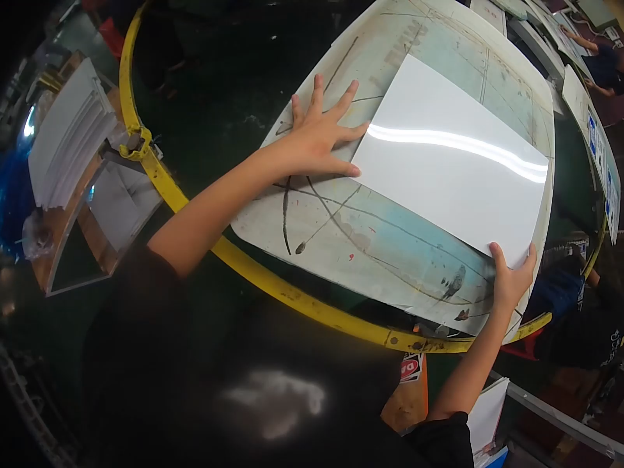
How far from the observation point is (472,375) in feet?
0.87

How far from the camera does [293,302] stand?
1.480 ft

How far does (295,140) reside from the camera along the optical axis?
246 mm

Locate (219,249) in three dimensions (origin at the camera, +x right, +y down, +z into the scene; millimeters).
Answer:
(-185, 30, 451)

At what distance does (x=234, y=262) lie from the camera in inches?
17.79

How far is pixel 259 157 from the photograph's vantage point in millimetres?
234

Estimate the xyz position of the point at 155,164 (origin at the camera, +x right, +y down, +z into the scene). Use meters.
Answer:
(-0.352, -0.152, 0.431)

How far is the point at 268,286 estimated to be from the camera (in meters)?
0.45

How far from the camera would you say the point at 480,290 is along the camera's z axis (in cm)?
33.0

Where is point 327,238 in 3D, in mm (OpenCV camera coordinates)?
(20, 6, 311)

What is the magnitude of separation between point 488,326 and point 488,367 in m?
0.07

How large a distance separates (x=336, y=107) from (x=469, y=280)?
0.34m

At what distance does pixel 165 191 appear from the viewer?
43.7 centimetres

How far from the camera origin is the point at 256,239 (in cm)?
30.4
